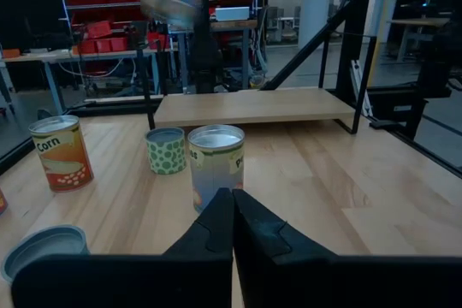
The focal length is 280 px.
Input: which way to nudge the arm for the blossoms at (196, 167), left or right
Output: I can't see the blossoms here.
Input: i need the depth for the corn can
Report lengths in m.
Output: The depth is 0.401m.
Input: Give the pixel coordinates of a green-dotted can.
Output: (165, 150)
